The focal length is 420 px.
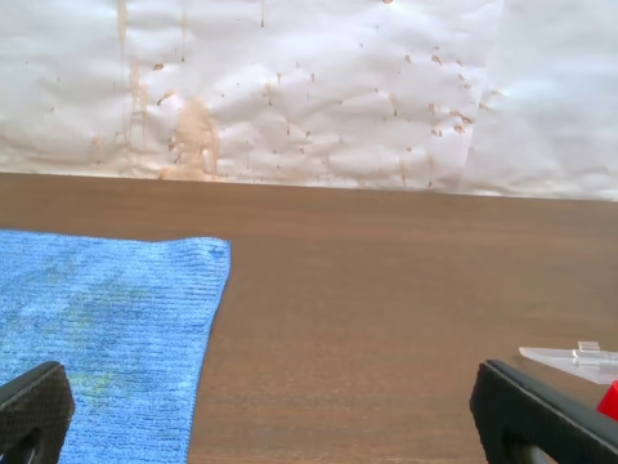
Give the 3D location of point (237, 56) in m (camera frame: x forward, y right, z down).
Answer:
(0.549, -0.096, -0.234)

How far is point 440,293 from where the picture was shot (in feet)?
1.411

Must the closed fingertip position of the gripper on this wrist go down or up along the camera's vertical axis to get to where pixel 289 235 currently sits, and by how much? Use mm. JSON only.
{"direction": "up", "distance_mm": 32}

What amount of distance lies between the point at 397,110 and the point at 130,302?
1.423 ft

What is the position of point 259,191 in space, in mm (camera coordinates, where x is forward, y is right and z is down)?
(601, -73, -59)

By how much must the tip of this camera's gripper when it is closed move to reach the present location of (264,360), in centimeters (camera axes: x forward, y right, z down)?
(23.1, -2.5, 6.5)

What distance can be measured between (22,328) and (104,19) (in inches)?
15.97

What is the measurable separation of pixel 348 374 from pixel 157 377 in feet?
0.473

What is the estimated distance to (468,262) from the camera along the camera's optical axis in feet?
1.600

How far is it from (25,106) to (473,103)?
63.1 cm

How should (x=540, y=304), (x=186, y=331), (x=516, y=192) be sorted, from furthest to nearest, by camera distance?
1. (x=516, y=192)
2. (x=540, y=304)
3. (x=186, y=331)

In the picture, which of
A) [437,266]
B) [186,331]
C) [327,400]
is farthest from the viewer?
[437,266]

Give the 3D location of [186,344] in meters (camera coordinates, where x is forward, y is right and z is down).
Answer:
(0.327, -0.099, 0.091)

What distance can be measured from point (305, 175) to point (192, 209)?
0.183 m

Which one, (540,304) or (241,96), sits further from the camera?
(241,96)

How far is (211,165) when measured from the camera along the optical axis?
0.614 meters

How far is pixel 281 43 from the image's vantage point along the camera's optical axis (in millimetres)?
546

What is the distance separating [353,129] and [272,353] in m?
0.375

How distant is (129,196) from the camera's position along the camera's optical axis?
1.807 ft

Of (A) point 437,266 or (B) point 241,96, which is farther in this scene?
(B) point 241,96

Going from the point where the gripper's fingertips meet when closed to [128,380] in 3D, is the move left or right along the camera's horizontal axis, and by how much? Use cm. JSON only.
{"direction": "left", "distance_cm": 12.1}

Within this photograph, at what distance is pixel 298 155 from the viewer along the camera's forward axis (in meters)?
0.616

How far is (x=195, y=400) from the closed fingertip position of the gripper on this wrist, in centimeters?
21.8

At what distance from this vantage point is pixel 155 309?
357 mm

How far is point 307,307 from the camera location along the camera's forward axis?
38.9 centimetres

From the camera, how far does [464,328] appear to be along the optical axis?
38.8 cm

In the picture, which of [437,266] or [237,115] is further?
[237,115]
